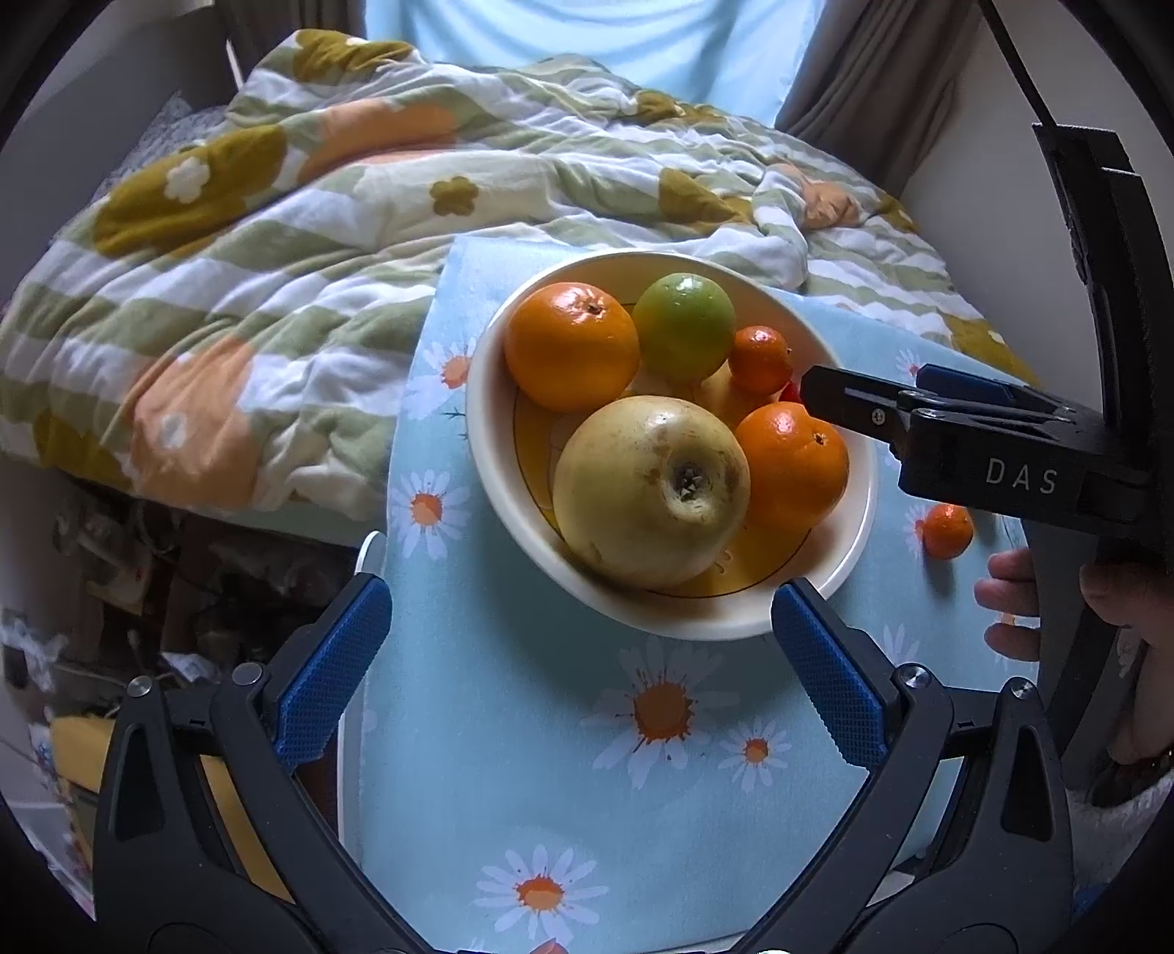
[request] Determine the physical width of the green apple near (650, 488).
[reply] Around 6.4 centimetres, I'd say.
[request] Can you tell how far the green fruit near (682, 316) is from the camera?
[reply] The green fruit near (682, 316) sits about 19.1 centimetres away.
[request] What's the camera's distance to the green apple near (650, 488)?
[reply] About 13.5 centimetres.
